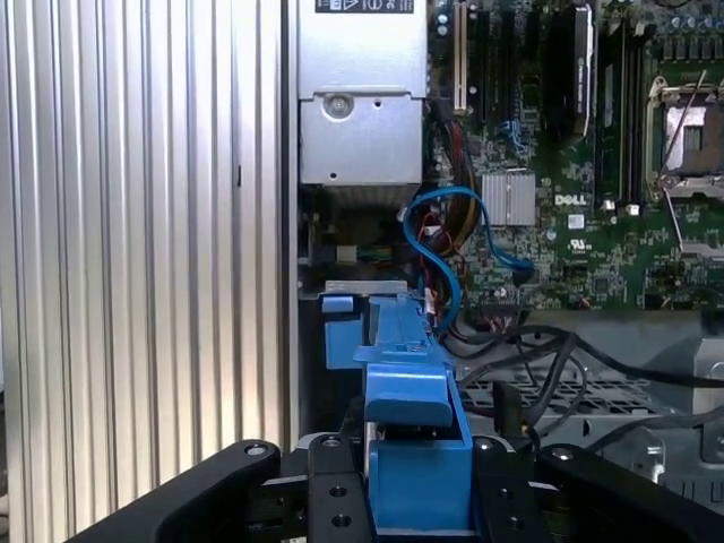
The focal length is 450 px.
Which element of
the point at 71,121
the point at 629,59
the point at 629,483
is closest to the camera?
the point at 629,483

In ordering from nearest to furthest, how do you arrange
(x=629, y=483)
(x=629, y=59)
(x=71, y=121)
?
(x=629, y=483), (x=629, y=59), (x=71, y=121)

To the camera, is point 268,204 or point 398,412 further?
point 268,204

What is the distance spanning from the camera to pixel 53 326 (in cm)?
39.8

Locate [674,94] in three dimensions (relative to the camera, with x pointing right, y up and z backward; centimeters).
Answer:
(25.9, 15.1, -36.6)

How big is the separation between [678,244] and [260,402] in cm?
38.6

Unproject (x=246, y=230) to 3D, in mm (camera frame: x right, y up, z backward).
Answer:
(-102, 42, -397)

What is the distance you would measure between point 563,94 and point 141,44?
353 millimetres

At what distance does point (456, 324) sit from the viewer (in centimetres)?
38.5

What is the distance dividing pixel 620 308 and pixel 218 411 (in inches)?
14.27

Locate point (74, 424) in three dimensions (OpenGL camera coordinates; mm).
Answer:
(-259, -133, -400)

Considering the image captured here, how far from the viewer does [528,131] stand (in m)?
0.369

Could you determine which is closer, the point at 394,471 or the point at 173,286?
the point at 394,471

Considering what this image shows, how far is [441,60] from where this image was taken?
1.194ft

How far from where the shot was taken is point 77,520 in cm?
40.3

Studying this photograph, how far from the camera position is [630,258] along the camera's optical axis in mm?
377

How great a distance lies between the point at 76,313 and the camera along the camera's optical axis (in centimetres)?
39.6

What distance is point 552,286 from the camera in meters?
0.377

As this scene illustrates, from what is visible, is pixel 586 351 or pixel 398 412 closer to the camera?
pixel 398 412

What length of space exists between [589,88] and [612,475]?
28.2cm

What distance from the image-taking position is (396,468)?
104mm

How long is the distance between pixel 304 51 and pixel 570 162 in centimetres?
25.1

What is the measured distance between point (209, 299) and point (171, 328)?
0.043m
